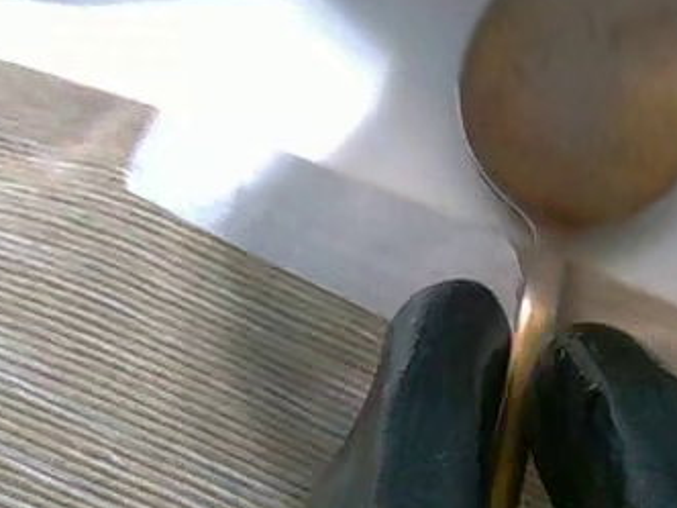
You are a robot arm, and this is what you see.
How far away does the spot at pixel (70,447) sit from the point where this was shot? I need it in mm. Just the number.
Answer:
114
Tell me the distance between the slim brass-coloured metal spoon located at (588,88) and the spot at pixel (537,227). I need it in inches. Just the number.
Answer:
1
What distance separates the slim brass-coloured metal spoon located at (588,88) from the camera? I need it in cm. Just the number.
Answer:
13
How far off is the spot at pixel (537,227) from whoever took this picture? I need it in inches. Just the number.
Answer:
5
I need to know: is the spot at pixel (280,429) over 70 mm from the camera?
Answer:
Yes.
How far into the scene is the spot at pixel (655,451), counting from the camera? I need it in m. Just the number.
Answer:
0.07
